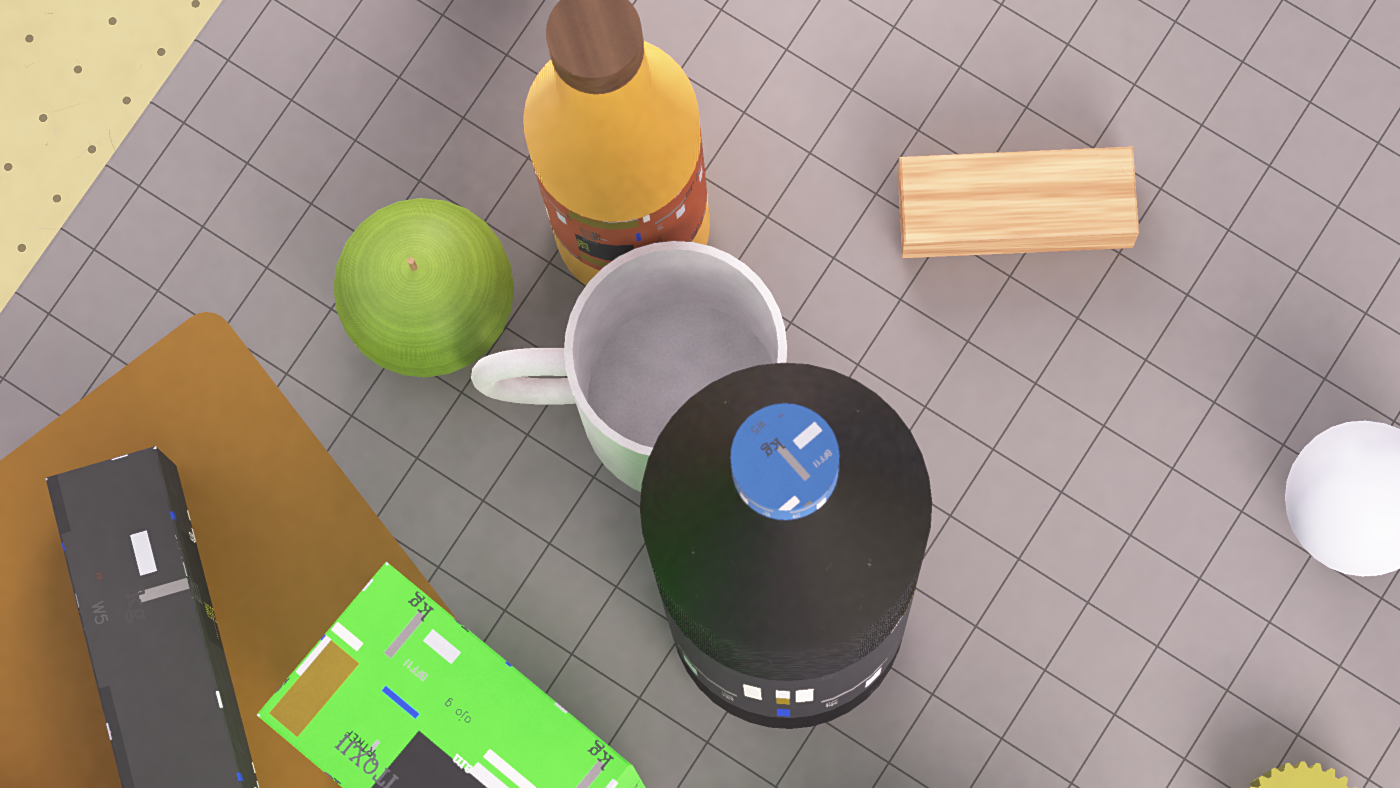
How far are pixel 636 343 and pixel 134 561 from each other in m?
0.205

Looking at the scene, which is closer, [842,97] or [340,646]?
[340,646]

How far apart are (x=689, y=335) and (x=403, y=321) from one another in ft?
0.379

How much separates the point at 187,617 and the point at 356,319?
0.124 m

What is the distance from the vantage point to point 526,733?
98.7 cm

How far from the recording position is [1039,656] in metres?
1.154

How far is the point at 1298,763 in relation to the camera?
112.5 centimetres

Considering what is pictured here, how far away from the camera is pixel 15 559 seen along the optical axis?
3.847 ft

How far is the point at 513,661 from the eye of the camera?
1.159 metres

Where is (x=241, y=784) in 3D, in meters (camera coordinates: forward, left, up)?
(1.112, 0.164, -0.140)

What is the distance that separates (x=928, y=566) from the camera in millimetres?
1162

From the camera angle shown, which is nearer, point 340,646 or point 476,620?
point 340,646

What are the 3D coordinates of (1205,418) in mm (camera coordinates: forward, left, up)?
(1170, -191, -9)

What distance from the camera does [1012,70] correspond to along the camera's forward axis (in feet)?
3.939

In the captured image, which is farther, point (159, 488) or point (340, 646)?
point (159, 488)

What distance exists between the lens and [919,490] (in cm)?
92.5

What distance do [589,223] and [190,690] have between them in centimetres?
22.4
